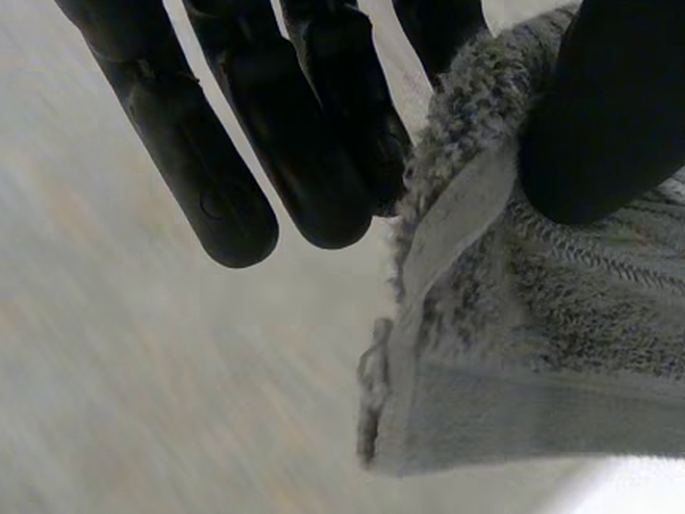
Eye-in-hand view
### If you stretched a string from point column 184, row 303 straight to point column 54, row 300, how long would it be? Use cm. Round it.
10 centimetres

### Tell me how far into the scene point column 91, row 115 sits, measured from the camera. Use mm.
523 millimetres

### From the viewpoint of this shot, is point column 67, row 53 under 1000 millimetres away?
Yes

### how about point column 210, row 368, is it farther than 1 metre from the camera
No

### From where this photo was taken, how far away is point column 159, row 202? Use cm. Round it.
52 centimetres

